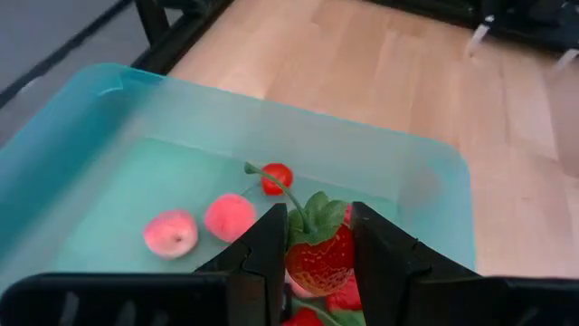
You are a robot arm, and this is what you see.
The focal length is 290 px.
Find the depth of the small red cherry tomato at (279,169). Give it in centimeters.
23
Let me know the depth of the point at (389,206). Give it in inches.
9
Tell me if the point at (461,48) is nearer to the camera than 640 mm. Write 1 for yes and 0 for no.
1
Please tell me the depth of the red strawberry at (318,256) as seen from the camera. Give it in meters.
0.09
